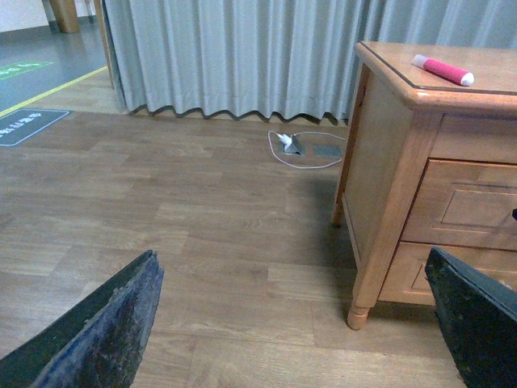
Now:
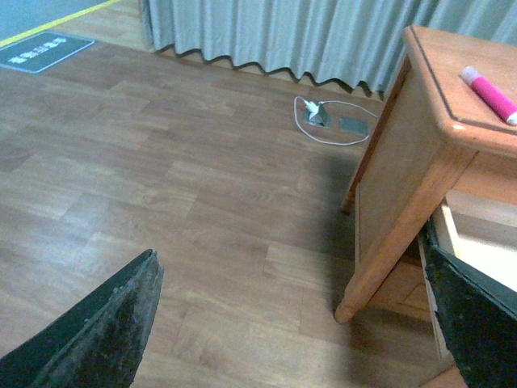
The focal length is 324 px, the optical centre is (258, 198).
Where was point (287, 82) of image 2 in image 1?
[257, 122]
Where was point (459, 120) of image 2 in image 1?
[421, 87]
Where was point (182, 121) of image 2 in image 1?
[164, 168]
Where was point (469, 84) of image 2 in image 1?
[422, 67]
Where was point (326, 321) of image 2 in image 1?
[340, 330]
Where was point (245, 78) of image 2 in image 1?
[218, 124]
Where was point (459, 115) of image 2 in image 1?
[420, 84]
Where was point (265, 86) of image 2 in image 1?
[238, 129]
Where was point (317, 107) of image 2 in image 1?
[290, 138]
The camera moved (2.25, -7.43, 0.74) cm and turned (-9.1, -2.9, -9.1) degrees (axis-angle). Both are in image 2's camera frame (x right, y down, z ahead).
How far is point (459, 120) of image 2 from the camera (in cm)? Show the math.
In image 1: (421, 87)
Lens distortion: small
Without the rotation = (421, 87) rotated by (9.1, 2.9, 9.1) degrees = (475, 54)
Shift in y = 54 − 120 = -66 px
Pixels from centre = 54 − 198 = -144 px
Depth = (focal length × move down − pixels from centre × move ahead) / shift = (324 × (-7.43) − (-144) × 0.74) / (-66) = (-2407.32 − (-106.56)) / (-66) = -2300.76 / (-66) = 34.9 cm
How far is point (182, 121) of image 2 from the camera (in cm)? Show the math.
In image 1: (164, 168)
Lens distortion: small
Without the rotation = (164, 168) rotated by (9.1, 2.9, 9.1) degrees = (189, 102)
Shift in y = 102 − 121 = -19 px
Pixels from centre = 102 − 198 = -96 px
Depth = (focal length × move down − pixels from centre × move ahead) / shift = (324 × (-7.43) − (-96) × 0.74) / (-19) = (-2407.32 − (-71.04)) / (-19) = -2336.28 / (-19) = 123.0 cm
